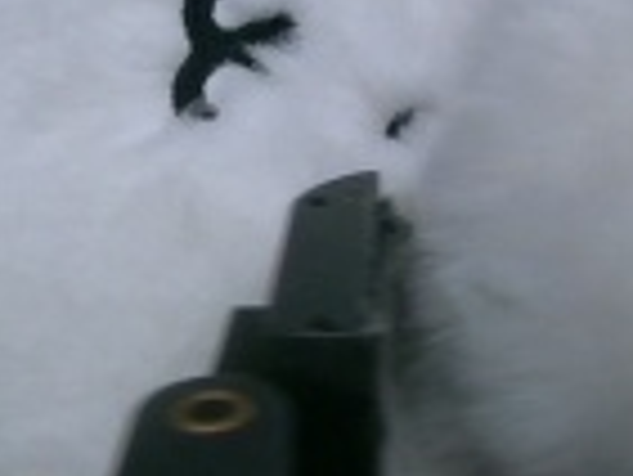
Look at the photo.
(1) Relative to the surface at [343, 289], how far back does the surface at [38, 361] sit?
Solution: 22 mm
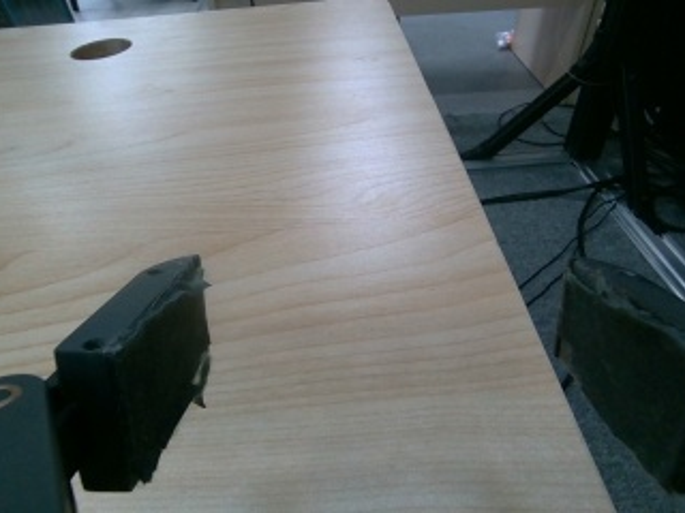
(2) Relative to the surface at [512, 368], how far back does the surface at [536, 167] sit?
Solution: 1210 mm
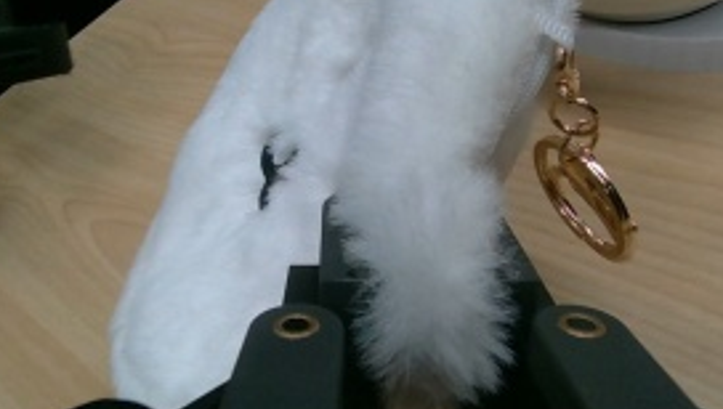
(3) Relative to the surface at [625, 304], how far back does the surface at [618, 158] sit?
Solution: 35 mm
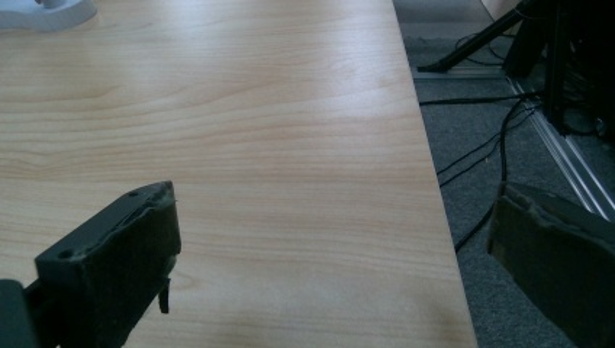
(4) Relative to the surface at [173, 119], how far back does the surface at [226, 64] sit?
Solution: 36 mm
